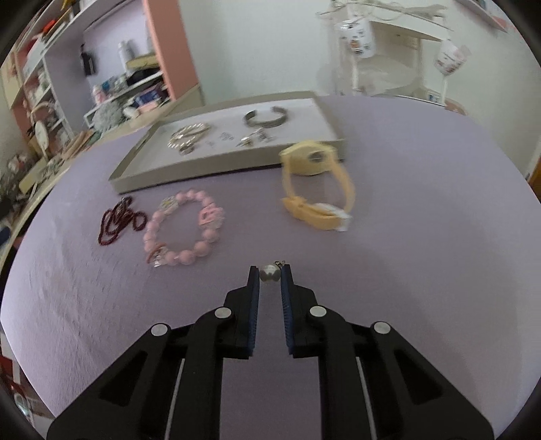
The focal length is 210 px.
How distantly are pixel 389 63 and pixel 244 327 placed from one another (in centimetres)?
69.7

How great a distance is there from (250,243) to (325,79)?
2.769ft

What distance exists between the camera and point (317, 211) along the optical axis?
0.476ft

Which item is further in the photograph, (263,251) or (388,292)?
(263,251)

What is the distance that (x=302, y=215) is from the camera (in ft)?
0.511

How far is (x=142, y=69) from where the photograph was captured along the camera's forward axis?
1.599 ft

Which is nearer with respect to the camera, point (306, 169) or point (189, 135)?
point (306, 169)

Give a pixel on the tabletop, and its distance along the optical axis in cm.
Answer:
(422,210), 15.3 cm

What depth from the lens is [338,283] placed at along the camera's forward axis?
127 mm

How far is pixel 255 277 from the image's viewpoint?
0.109m

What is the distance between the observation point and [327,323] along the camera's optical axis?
7.0cm

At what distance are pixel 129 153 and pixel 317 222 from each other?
0.290 meters

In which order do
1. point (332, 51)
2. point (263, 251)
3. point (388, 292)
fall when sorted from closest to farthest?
point (388, 292) → point (263, 251) → point (332, 51)

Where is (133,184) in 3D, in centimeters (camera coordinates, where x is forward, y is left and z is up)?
(21.8, 17.1, 4.4)

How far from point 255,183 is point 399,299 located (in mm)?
159

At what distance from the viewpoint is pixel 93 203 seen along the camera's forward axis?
23.6 cm

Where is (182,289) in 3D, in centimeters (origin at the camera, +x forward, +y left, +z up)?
(13.8, 6.4, -5.1)

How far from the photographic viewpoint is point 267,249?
15.1 cm
